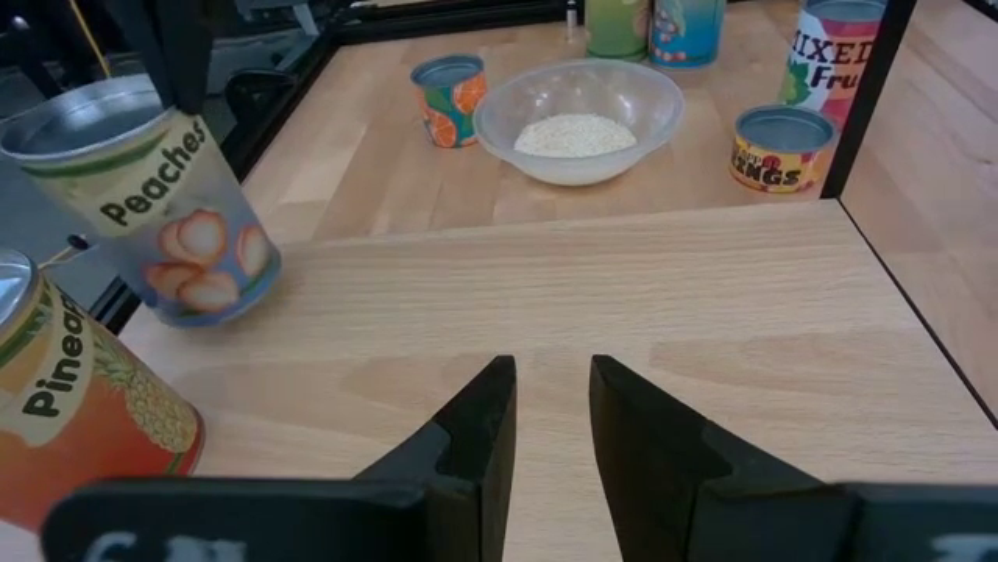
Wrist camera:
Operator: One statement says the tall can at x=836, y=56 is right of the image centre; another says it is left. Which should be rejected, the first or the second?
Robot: The second.
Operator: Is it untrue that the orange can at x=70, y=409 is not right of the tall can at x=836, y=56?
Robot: No.
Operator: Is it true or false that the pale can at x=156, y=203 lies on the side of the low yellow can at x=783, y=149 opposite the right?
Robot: True.
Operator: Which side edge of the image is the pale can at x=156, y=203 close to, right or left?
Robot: Left.
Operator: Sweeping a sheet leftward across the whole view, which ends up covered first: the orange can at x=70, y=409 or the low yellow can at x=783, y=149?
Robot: The low yellow can.
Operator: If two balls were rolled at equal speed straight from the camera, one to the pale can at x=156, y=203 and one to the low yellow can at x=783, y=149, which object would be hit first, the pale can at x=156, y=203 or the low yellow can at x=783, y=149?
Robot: The pale can.
